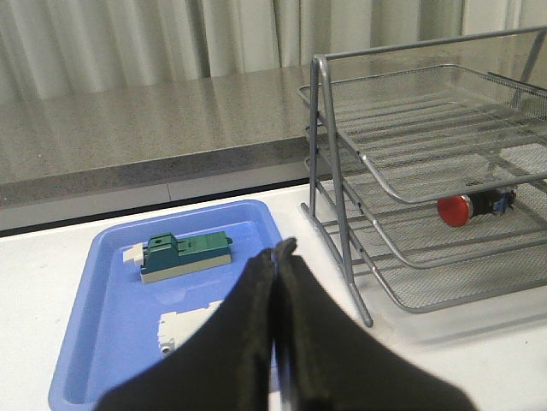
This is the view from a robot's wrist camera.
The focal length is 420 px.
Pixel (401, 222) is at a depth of 0.59 m.
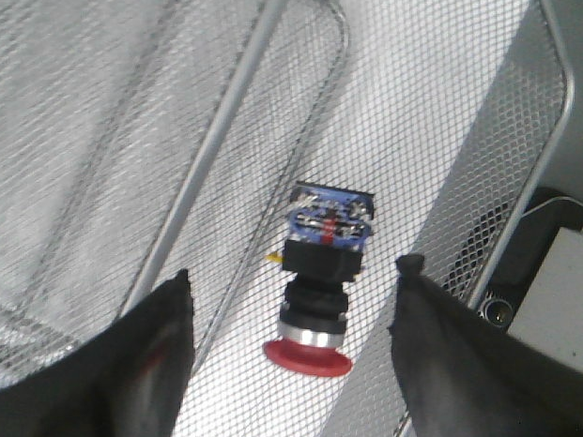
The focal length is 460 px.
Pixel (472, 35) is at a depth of 0.29 m.
